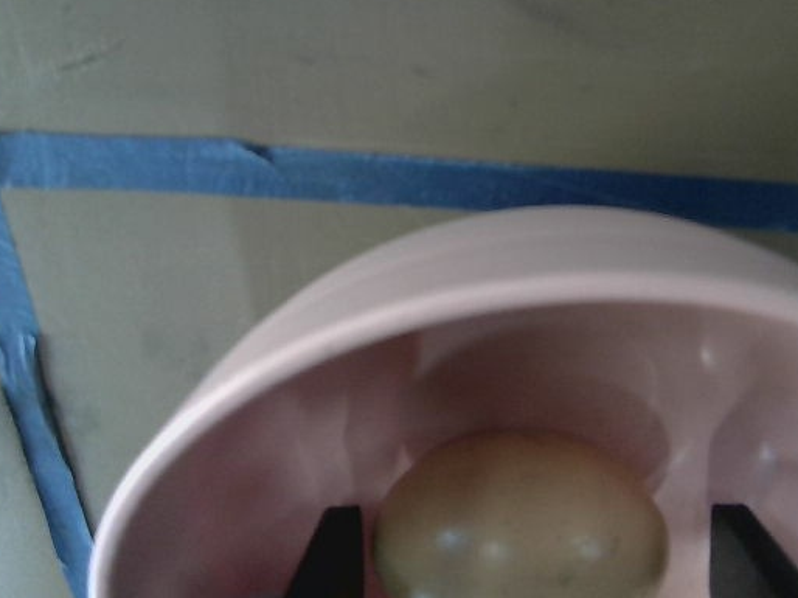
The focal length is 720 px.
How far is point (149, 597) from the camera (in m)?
0.105
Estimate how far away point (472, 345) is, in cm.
13.7
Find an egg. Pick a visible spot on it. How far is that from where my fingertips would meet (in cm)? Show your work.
Where the fingertips would meet: at (533, 535), depth ≈ 16.0 cm
Egg: at (520, 555), depth ≈ 12.6 cm
Forward = object depth − fingertip depth = 12.6 − 16.0 = -3.4 cm
Right of the fingertips ≈ -0.5 cm
Down from the fingertips ≈ -0.9 cm
Total distance = √(forward² + right² + down²) = √((-3.4)² + (-0.5)² + (-0.9)²) = 3.6 cm
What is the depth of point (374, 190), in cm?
12.3
